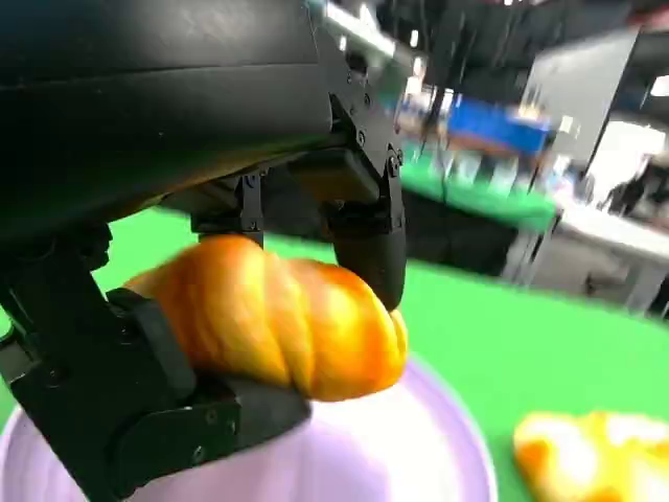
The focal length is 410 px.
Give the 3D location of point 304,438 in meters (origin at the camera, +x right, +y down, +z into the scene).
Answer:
(-0.018, 0.094, 0.207)

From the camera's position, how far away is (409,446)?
0.710ft

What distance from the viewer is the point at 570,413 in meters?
0.287

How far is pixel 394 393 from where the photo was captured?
0.837ft

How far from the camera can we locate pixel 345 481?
18.6cm

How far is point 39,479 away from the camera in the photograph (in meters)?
0.153

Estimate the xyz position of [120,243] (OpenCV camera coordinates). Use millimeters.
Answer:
(-215, -9, 402)

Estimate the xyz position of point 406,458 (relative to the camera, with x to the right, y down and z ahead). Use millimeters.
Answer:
(33, 105, 207)

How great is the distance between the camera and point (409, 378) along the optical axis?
0.258m

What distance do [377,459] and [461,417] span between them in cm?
5.4

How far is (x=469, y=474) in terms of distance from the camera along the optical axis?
0.648 feet

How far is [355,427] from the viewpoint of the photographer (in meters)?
0.222

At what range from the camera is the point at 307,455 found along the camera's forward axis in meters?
0.196

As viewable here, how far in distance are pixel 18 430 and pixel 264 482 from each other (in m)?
0.101

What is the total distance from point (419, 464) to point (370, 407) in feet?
0.147
